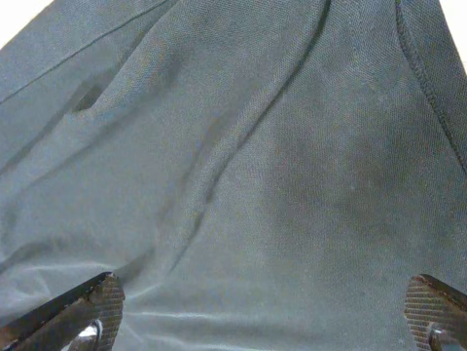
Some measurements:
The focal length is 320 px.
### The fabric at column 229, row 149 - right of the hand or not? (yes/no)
No.

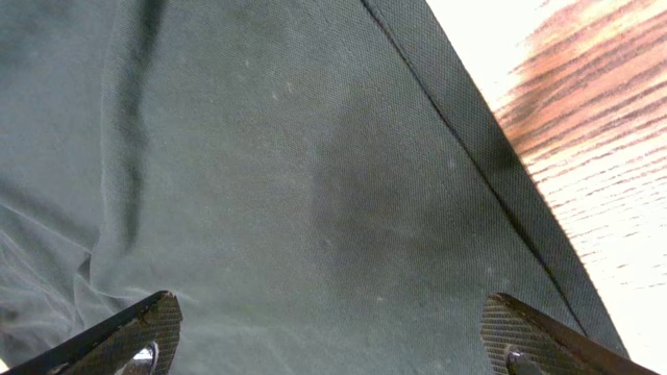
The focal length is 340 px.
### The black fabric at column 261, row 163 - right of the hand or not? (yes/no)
No.

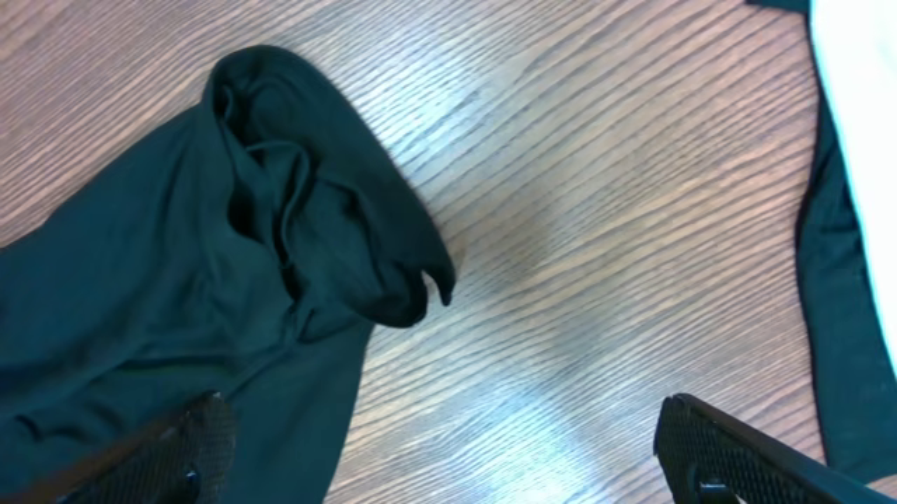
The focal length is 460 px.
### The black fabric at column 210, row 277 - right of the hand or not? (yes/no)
No.

